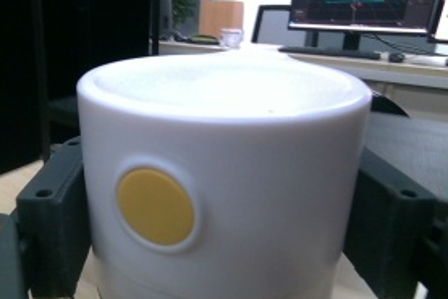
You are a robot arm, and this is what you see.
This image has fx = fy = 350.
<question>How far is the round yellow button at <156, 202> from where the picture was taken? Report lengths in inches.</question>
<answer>~2.4 inches.</answer>
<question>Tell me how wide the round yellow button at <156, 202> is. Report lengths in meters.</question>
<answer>~0.015 meters.</answer>
